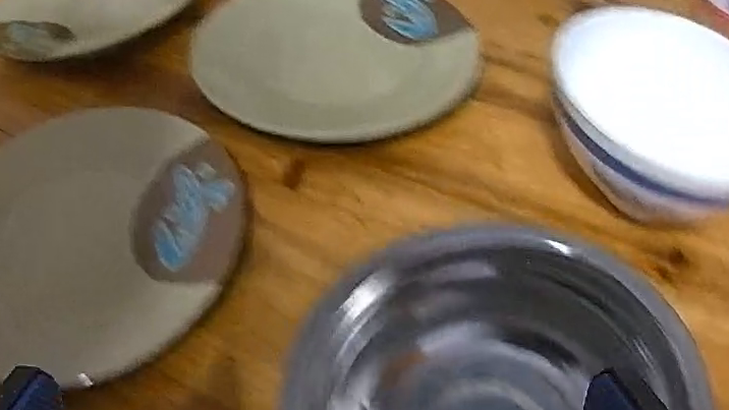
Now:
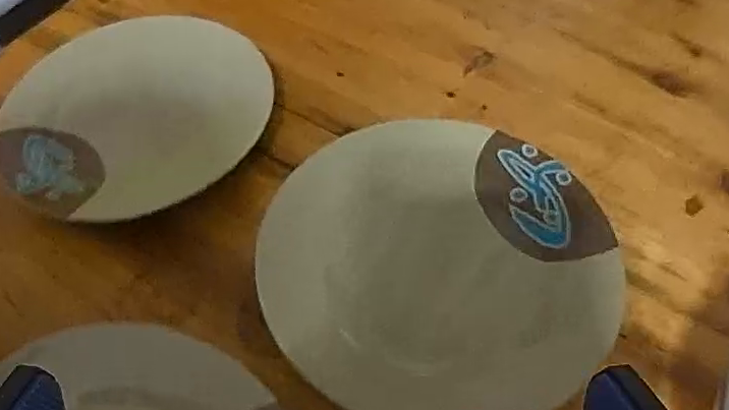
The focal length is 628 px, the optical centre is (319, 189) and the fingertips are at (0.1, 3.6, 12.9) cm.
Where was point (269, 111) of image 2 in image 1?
out of view
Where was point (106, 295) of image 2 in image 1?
[75, 108]
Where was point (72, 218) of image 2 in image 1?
[48, 58]
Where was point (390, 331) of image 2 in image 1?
[297, 91]
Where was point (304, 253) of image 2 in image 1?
[228, 52]
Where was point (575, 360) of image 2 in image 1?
[441, 91]
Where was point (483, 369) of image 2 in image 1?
[369, 104]
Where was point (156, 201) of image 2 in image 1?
[112, 38]
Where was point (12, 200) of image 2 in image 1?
out of view
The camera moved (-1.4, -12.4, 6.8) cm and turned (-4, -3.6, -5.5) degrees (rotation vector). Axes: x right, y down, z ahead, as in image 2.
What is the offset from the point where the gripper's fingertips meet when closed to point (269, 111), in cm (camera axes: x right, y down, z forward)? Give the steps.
Same point in image 1: out of view, so can't triangulate
Estimated depth ~ 29.8 cm
Right of the camera = (x - centre x) * depth / focal length = (269 - 319) * 29.8 / 628 = -2.4 cm
Down from the camera = (y - centre y) * depth / focal length = (111 - 189) * 29.8 / 628 = -3.7 cm
From the fingertips = (right, down, depth) - fingertips = (-2.4, -3.7, 29.8) - (0.1, 3.6, 12.9) = (-2.5, -7.3, 16.9) cm
Would the fingertips close on that exact spot? no
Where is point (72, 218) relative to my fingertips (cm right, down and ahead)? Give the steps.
Same point in image 1: (48, 58)
Lens distortion: too large to triangulate
Estimated depth ~ 26.1 cm
Right of the camera ~ -10.9 cm
Down from the camera ~ 1.3 cm
From the fingertips = (right, down, depth) - fingertips = (-10.9, 1.3, 26.1) - (0.1, 3.6, 12.9) = (-11.0, -2.3, 13.2) cm
Would the fingertips close on that exact spot? no
